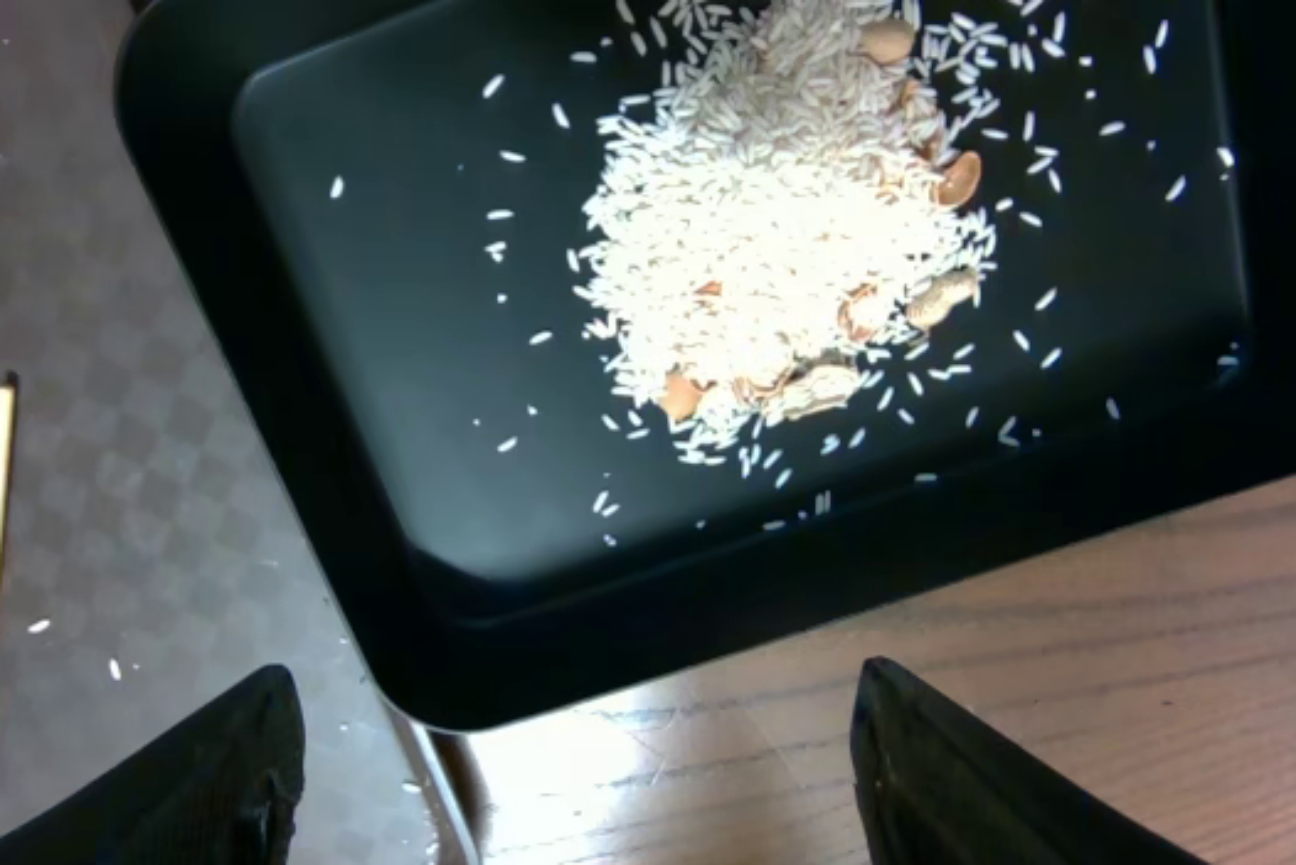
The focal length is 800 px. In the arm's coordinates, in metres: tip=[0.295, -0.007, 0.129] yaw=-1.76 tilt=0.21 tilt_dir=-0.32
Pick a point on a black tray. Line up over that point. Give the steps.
Black tray: at (511, 617)
Spot straight below the gripper: (550, 457)
Gap right in the picture: about -0.012 m
Gap up in the picture: about -0.050 m
Picture right, in the arm's axes = (cos(yaw), sin(yaw)) = (cos(-1.76), sin(-1.76)) = (-0.188, -0.982)
Picture up, in the arm's axes = (-sin(yaw), cos(yaw)) = (0.982, -0.188)
Move = gap right * picture right + gap up * picture up = -0.012 * (-0.188, -0.982) + (-0.050) * (0.982, -0.188) = (-0.047, 0.021) m
New position = tip + move = (0.295, -0.007) + (-0.047, 0.021) = (0.248, 0.014) m
Length of the move = sqrt((-0.047)^2 + 0.021^2) = 0.051 m
Lined up before moving (within 0.02 m)? 0.051 >= 0.02, so no
